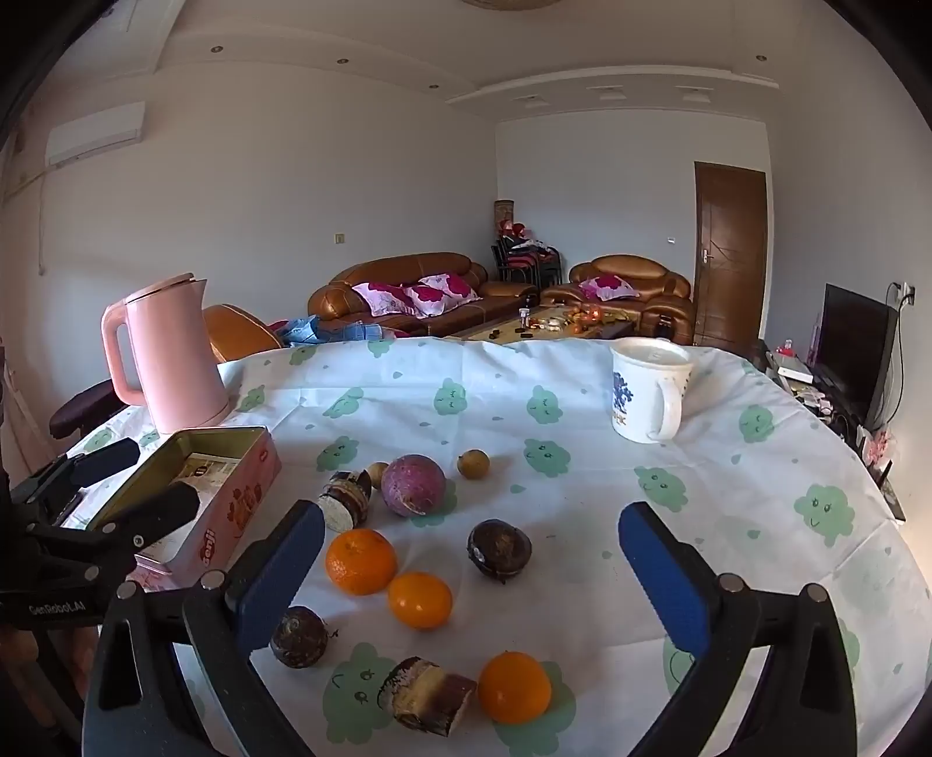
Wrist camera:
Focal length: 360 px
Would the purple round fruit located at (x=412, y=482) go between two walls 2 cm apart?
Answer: Nope
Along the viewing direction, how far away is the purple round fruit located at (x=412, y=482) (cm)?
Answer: 25.9 cm
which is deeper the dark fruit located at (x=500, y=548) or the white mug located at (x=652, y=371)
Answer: The white mug
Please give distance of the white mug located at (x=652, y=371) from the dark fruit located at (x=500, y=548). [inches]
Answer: 8.8 in
